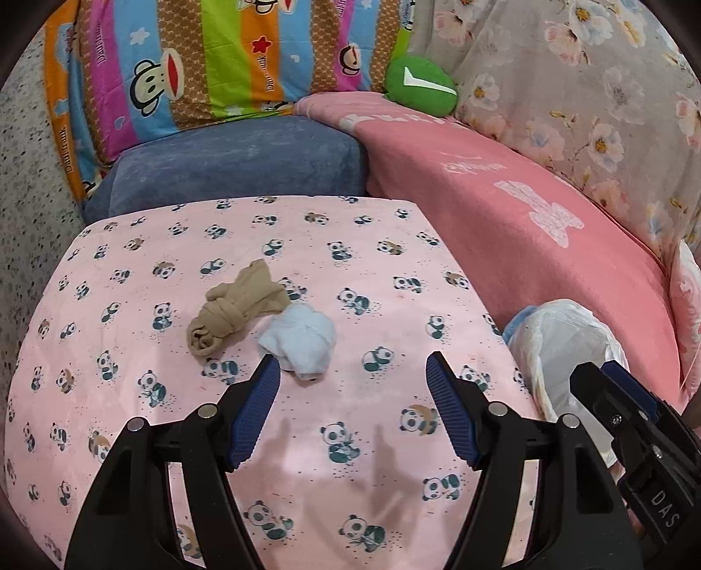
Question: Does the camera see the pink blanket at column 504, row 197 at a greater distance than the green round cushion at column 421, row 86?
Answer: nope

Question: Does the camera see the knotted tan stocking at column 230, row 309 at a greater distance than the blue cushion at column 237, row 162?
Answer: nope

Question: Does the camera see the pink panda-print table at column 175, row 263 at a greater distance than the crumpled white tissue at column 300, row 340?
Answer: yep

